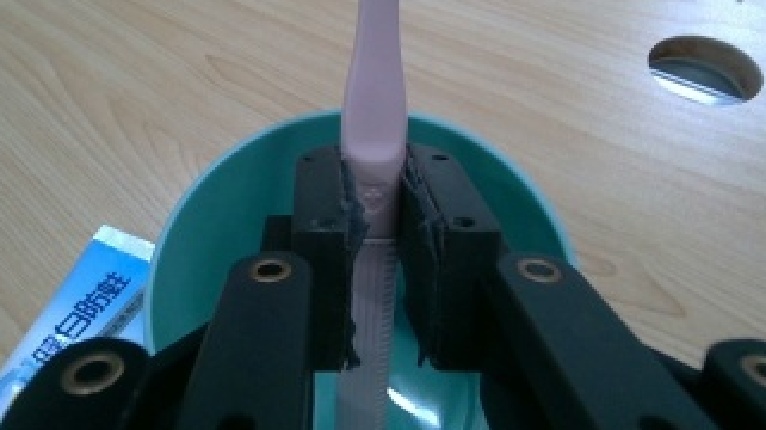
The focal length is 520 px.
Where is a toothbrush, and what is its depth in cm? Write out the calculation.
Position in the image: (373, 113)
Opposite edges: (341, 156), (403, 158)
Span in the image = √((403 - 341)² + (158 - 156)²) = 62 px
True span ≈ 1.0 cm
Depth = focal length · true span / span in the image = 520 · 1.0 / 62 = 8.4 cm
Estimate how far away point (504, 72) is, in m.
0.267
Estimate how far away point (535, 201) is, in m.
0.102
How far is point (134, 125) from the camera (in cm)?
27.3
